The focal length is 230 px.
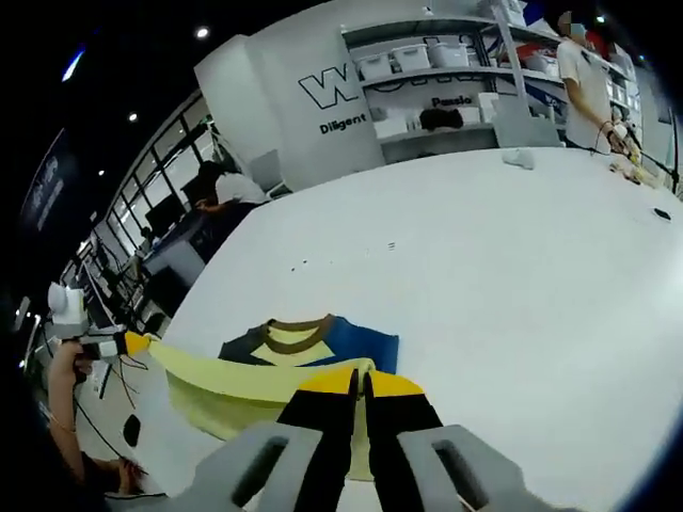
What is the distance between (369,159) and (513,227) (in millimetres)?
2289

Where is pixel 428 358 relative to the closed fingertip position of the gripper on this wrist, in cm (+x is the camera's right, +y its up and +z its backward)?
(8.2, -6.0, -12.8)

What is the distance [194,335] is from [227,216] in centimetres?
173.9

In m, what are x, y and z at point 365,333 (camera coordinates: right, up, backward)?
(0.016, -0.094, -0.310)

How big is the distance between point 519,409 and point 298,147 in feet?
8.945

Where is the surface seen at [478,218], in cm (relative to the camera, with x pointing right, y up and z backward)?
(27.4, 10.8, -43.3)

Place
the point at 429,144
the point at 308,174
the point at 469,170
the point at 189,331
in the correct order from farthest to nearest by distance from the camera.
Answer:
the point at 308,174, the point at 429,144, the point at 469,170, the point at 189,331

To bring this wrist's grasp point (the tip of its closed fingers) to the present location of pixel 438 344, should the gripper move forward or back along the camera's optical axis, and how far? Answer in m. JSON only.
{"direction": "forward", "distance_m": 0.138}

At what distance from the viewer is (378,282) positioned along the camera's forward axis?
390 mm

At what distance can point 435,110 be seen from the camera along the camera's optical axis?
150.0cm

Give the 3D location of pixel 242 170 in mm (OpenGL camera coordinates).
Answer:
(-1175, 1026, -2012)

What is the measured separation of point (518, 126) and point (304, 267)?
3.967 ft

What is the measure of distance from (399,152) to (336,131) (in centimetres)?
73.6

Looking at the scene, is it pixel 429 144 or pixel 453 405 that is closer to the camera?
pixel 453 405

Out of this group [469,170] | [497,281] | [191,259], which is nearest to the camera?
[497,281]

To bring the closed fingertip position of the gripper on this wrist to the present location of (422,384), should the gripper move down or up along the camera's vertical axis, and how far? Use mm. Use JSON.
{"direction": "down", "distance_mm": 85}

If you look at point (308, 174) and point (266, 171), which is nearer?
point (266, 171)

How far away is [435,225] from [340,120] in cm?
225.5

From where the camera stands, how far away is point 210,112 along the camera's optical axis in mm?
1676

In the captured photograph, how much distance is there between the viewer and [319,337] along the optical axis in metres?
0.331

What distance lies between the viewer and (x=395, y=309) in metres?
0.333

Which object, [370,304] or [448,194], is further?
[448,194]

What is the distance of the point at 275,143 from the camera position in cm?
204.3

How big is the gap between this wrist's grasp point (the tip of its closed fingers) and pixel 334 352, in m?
0.190

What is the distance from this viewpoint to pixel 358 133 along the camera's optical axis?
2178mm

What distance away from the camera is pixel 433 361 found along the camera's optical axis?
9.89 inches

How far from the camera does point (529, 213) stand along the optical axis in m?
0.385
